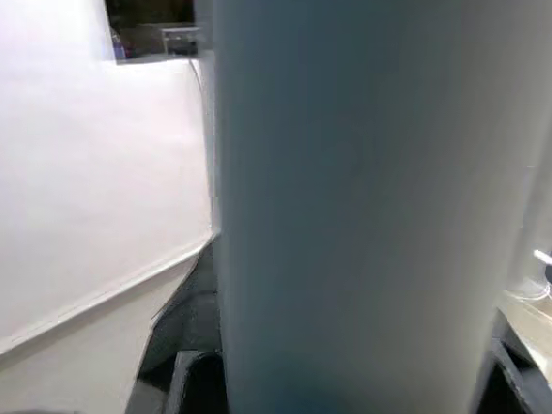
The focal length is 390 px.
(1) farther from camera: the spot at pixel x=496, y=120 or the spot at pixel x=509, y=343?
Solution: spot at pixel x=509, y=343
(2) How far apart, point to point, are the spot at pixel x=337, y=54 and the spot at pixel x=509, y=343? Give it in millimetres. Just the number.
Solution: 59
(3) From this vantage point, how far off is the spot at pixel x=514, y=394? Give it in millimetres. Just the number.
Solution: 62
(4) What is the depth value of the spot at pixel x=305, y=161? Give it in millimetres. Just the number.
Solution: 48
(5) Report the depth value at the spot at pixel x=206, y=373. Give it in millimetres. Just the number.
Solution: 61
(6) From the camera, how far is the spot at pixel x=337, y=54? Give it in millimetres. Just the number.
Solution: 44
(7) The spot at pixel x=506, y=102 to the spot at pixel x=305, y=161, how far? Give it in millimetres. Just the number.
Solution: 25
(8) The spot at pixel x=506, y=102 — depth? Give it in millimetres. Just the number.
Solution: 46
